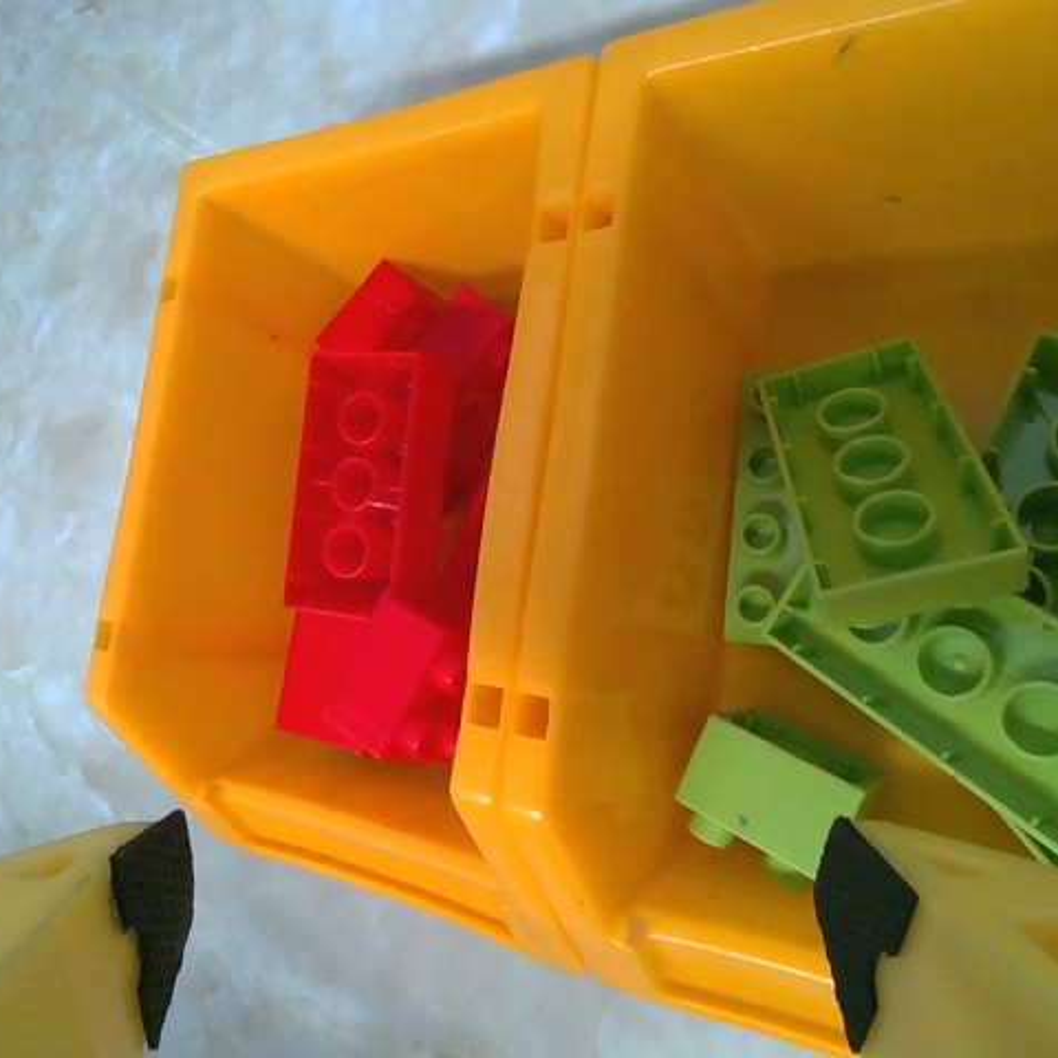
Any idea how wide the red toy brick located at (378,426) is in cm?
Approximately 3.7 cm.

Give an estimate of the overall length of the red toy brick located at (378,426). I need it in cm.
Approximately 6.2 cm.

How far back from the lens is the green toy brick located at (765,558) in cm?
Approximately 19.1 cm.

